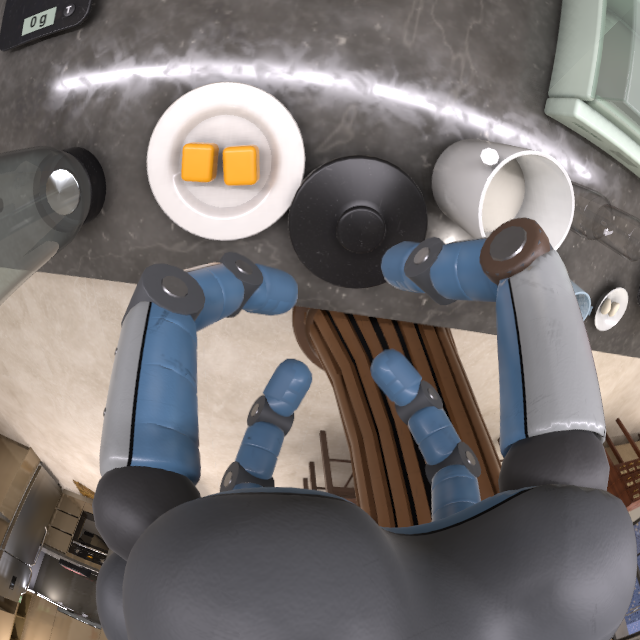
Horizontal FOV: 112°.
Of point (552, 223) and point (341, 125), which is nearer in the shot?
point (552, 223)

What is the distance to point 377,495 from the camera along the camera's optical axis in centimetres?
66.7

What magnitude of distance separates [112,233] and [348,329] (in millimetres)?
740

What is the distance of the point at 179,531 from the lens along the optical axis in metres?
0.028

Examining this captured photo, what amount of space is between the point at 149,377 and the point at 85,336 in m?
1.949

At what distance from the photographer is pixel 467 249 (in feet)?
0.314

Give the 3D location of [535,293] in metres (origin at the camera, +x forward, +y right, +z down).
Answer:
(0.064, 0.049, -0.006)

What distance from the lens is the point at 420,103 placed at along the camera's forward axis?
0.272 m

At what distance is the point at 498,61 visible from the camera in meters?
0.236

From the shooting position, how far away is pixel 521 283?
68 mm

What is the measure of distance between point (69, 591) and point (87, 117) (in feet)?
15.993

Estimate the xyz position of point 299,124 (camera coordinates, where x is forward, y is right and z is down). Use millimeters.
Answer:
(287, -21, -196)

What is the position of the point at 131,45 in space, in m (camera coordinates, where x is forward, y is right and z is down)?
(0.221, -0.202, -0.294)

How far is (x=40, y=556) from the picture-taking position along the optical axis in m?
2.274

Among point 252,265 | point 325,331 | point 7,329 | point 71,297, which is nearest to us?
point 252,265

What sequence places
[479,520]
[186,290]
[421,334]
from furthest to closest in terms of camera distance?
1. [421,334]
2. [186,290]
3. [479,520]

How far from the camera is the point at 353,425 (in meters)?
0.851

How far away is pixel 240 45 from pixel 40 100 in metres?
0.270

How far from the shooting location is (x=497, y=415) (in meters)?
1.898

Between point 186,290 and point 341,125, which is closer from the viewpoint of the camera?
point 186,290

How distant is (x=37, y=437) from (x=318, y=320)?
125.89 inches

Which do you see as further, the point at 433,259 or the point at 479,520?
the point at 433,259

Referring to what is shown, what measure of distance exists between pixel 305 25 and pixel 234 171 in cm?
16.9
